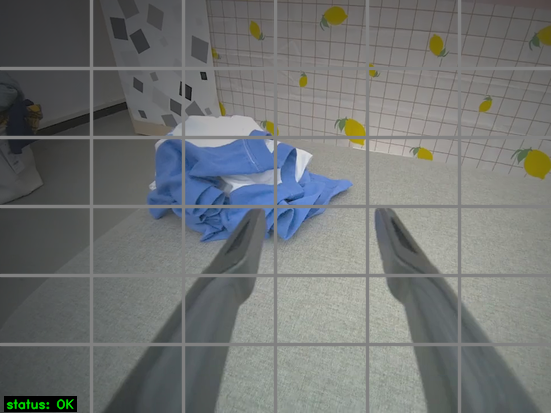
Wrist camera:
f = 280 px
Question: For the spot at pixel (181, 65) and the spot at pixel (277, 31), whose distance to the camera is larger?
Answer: The spot at pixel (181, 65).

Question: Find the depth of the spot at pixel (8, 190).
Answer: 1010 mm.

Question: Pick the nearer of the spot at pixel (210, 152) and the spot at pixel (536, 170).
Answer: The spot at pixel (210, 152).

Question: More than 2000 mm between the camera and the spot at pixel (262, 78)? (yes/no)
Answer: No.

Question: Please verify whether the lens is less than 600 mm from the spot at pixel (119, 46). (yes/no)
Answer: No.

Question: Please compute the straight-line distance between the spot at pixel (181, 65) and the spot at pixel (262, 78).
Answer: 353 mm.

